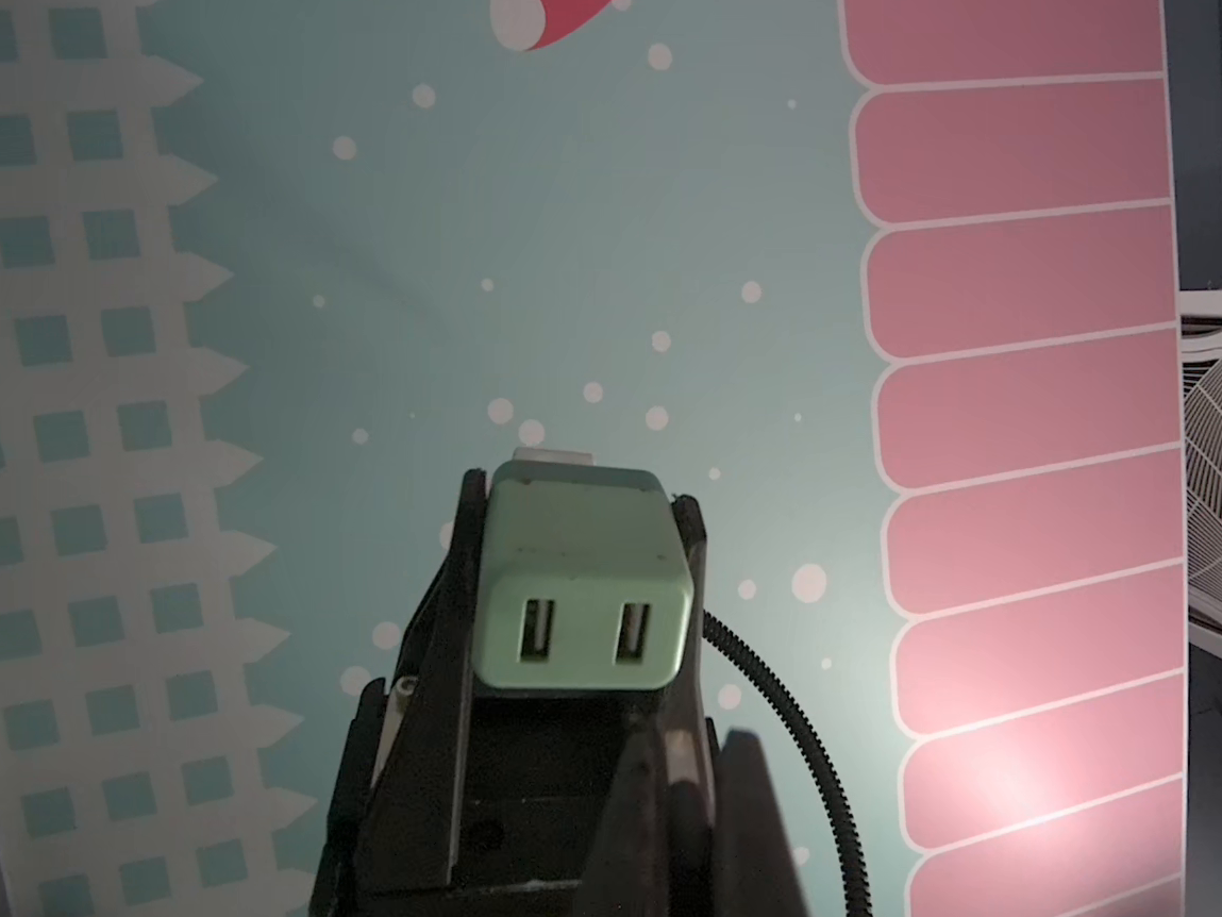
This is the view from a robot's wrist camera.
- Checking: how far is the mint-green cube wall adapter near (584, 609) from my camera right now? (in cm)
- The camera is 14.8 cm from the mint-green cube wall adapter near (584, 609).
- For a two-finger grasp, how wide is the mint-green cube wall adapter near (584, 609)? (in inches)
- My estimate is 1.7 in.
